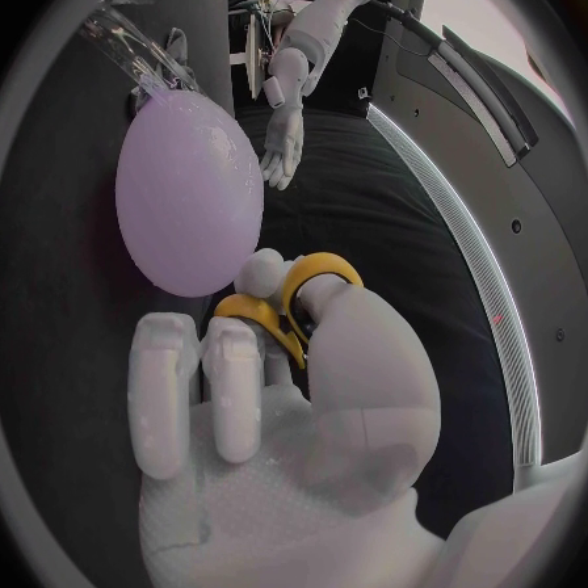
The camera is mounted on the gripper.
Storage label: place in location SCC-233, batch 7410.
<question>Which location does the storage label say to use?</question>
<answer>SCC-233</answer>
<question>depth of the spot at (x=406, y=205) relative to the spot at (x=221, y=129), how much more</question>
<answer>Behind the spot at (x=221, y=129), at a greater camera distance, sits the spot at (x=406, y=205), by 106.4 cm.</answer>
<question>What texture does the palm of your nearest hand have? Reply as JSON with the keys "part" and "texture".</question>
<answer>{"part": "palm", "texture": "small raised bumps"}</answer>
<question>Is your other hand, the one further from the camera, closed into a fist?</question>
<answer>No, that hand is open with its fingers extended.</answer>
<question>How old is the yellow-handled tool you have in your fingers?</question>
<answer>Can't tell from the photo.</answer>
